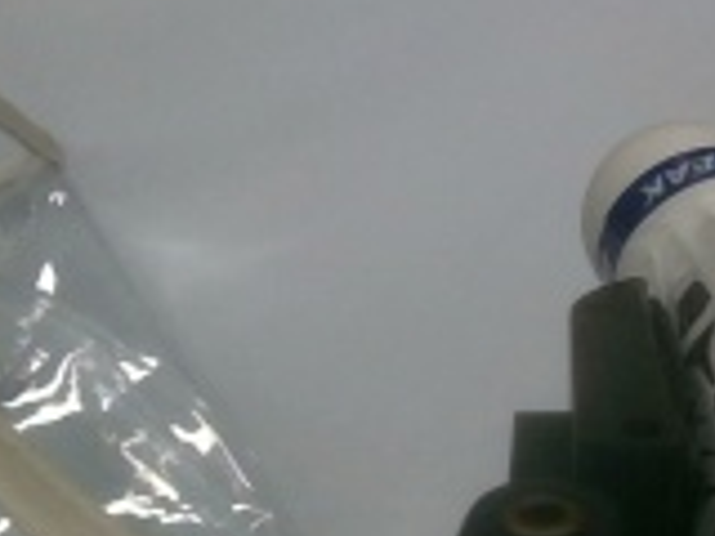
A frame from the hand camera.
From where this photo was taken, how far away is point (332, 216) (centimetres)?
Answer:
roughly 36.8 cm
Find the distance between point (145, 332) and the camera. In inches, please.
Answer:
roughly 13.5 in
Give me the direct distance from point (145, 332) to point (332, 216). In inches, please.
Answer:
roughly 3.0 in
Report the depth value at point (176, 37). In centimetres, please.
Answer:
roughly 38.3 cm
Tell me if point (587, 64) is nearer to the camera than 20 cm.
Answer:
no
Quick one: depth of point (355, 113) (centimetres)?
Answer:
roughly 38.3 cm
